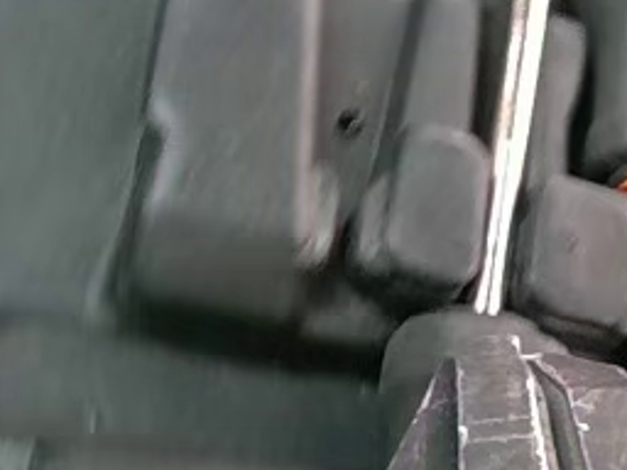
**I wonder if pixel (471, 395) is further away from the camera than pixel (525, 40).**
no

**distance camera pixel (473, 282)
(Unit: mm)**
119 mm

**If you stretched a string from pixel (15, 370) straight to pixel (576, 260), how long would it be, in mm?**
70 mm

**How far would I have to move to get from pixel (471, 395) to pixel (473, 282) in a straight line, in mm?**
37 mm

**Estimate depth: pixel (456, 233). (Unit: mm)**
119 mm

